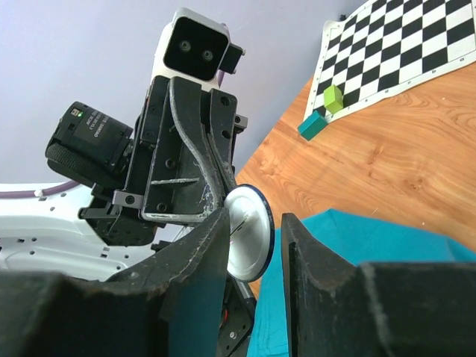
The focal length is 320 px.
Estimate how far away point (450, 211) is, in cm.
34.7
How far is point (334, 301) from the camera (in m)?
0.043
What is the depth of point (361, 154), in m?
0.493
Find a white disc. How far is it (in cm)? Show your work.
Position in the image: (251, 238)
Opposite edges: (248, 185), (252, 280)
Size in the image = sqrt((252 - 248)^2 + (280 - 185)^2) = 95 px
Actual size: about 4.0 cm
Distance = focal length * actual size / size in the image = 320 * 4.0 / 95 = 13.5 cm
